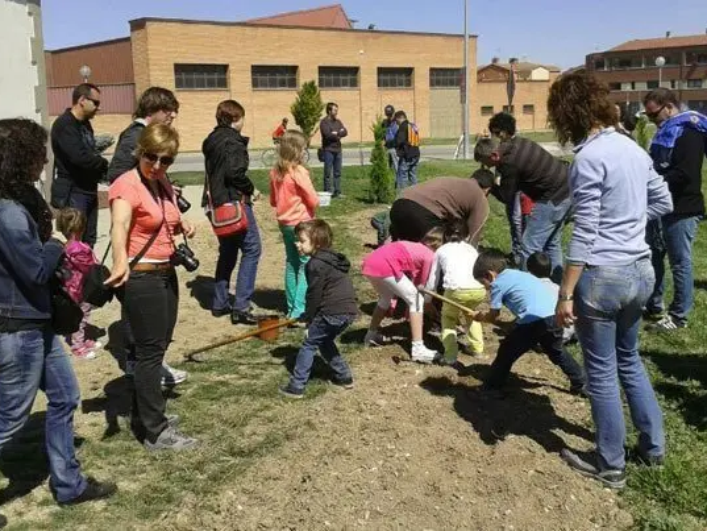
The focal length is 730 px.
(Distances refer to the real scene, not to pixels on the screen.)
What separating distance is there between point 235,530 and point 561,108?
101 inches

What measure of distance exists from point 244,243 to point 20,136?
3.52 metres

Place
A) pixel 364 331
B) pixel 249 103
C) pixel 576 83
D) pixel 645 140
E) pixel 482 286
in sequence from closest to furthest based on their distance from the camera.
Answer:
pixel 576 83 → pixel 482 286 → pixel 364 331 → pixel 645 140 → pixel 249 103

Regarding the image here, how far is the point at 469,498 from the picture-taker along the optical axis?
3.71 meters

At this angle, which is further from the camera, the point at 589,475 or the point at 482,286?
the point at 482,286

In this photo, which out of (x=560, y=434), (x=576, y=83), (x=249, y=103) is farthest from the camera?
(x=249, y=103)

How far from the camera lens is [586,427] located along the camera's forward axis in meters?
4.52

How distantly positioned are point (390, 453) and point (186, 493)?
1.13 m

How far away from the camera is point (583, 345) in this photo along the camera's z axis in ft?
12.1

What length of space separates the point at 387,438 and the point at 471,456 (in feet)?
1.68

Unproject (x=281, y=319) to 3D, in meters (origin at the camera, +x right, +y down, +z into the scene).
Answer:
(-0.66, 0.49, 6.65)

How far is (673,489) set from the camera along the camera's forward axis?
370cm

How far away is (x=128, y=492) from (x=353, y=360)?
2.30 meters

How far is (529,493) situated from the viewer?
374 cm

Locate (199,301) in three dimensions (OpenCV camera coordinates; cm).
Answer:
(-162, 37, 772)

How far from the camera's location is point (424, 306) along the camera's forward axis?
6.19 m

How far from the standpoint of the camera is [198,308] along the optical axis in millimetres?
7423

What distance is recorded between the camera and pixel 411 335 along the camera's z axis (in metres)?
6.22

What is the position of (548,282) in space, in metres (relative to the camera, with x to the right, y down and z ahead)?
(1.32, 0.12, 4.94)

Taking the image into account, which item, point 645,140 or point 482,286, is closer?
point 482,286

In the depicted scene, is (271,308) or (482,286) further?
(271,308)

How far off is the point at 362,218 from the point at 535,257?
699 centimetres

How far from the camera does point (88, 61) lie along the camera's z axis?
142ft
